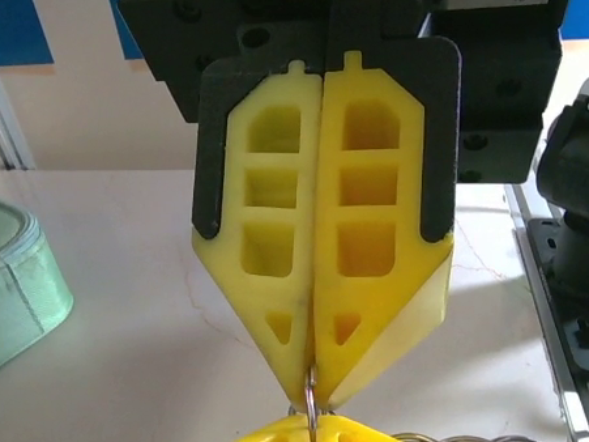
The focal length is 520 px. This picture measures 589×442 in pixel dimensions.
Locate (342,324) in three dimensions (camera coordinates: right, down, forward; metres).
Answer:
(0.009, 0.019, 0.092)

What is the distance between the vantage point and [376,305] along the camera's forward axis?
90 mm

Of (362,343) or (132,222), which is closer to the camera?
(362,343)

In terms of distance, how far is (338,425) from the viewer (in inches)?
3.28

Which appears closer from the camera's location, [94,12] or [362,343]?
[362,343]

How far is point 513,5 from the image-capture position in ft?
0.383

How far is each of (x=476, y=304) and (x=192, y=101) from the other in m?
0.341

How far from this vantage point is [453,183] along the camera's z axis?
0.091m

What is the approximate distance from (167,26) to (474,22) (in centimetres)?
7.1

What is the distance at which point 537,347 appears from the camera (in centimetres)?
36.7

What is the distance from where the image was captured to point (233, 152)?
0.102 m

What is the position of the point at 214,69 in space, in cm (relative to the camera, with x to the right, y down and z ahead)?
(-1.6, -3.1, 10.8)

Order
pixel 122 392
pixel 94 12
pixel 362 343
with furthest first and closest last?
pixel 94 12 → pixel 122 392 → pixel 362 343

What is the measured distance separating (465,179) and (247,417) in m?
0.253

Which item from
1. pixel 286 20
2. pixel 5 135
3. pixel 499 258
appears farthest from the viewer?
pixel 5 135

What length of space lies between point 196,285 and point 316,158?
395mm

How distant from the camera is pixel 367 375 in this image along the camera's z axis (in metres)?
0.094

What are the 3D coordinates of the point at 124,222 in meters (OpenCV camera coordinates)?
(-0.192, 0.003, 0.588)

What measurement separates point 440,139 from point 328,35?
0.034 m

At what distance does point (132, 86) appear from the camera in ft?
2.451

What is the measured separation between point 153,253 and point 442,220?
472 millimetres

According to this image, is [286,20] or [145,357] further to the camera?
[145,357]

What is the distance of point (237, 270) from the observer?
9.6 cm
